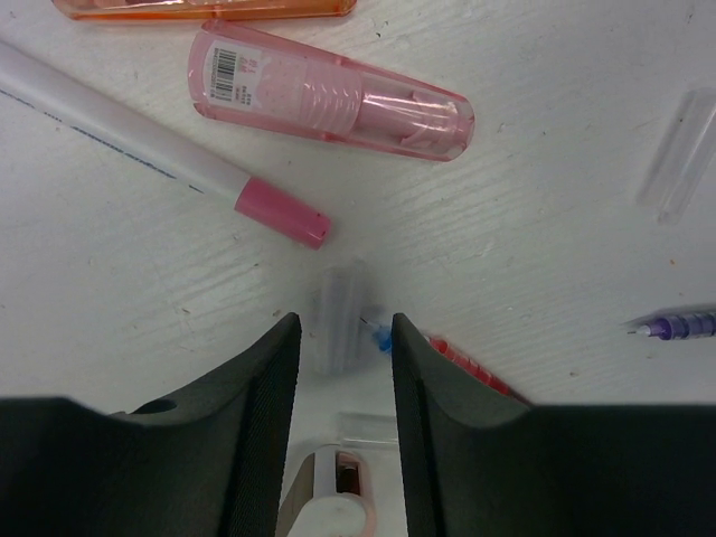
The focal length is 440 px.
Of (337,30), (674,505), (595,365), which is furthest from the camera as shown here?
(595,365)

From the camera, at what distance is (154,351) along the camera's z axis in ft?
0.538

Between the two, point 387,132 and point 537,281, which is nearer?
point 387,132

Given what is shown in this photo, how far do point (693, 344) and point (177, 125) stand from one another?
0.692 ft

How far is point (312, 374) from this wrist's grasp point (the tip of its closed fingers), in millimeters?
30

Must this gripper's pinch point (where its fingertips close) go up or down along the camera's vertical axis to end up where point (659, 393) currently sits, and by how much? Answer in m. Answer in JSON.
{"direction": "down", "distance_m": 0.027}

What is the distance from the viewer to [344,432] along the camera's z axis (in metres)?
0.181

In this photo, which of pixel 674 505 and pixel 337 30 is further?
pixel 337 30

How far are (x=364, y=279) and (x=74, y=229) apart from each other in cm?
10.0

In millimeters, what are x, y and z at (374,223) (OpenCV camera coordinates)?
(3, -17, 151)

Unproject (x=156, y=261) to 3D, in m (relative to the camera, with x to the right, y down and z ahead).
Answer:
(-0.073, -0.004, 0.152)

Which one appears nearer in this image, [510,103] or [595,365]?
[510,103]

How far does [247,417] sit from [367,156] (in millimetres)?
93

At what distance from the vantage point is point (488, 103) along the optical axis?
0.140 metres

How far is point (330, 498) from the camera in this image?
0.161 m

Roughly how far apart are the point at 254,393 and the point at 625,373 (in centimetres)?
16.0

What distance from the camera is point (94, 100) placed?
0.129m

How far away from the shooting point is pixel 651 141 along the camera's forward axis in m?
0.147

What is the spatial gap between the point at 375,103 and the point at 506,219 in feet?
0.203

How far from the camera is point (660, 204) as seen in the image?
15.5 cm

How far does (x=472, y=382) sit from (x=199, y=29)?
123 millimetres

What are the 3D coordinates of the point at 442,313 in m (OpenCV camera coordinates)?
(0.029, 0.016, 0.165)

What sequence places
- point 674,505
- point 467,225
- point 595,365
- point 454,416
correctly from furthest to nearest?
point 595,365 > point 467,225 > point 454,416 > point 674,505

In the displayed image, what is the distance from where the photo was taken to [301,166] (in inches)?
5.64

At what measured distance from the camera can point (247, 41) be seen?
120 millimetres

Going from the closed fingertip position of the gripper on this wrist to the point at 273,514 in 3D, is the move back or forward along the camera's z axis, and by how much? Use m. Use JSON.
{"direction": "back", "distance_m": 0.042}

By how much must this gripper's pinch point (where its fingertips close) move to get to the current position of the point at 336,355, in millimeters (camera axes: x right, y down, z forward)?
(-3, 8, 20)
